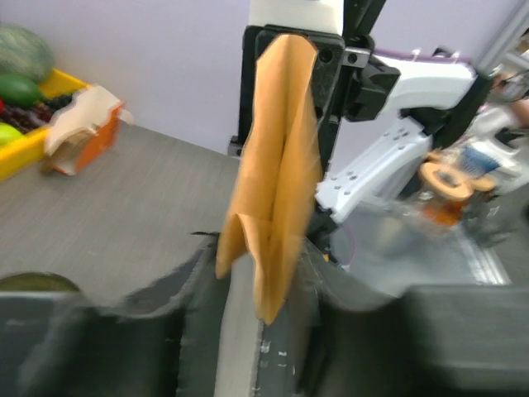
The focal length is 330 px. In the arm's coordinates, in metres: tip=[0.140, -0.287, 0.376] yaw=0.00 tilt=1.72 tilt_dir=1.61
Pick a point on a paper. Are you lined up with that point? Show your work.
Paper: pixel (270, 210)
Going straight down, the gripper lands at: (257, 240)
Gap right in the image: about -0.003 m
Gap up in the image: about -0.013 m, after correcting for the viewing angle (in raw pixels, the point is above the landing spot)
Image right, in the arm's axes = (cos(yaw), sin(yaw)) = (cos(0.00), sin(0.00)) = (1.000, 0.000)
Image up, in the arm's axes = (-sin(yaw), cos(yaw)) = (0.000, 1.000)
Move = gap right * image right + gap up * image up = -0.003 * (1.000, 0.000) + (-0.013) * (0.000, 1.000) = (-0.003, -0.013) m
New position = tip + move = (0.140, -0.287) + (-0.003, -0.013) = (0.137, -0.300) m
Distance to move = sqrt((-0.003)^2 + (-0.013)^2) = 0.013 m
Lined up (within 0.02 m)? 0.013 < 0.02, so yes
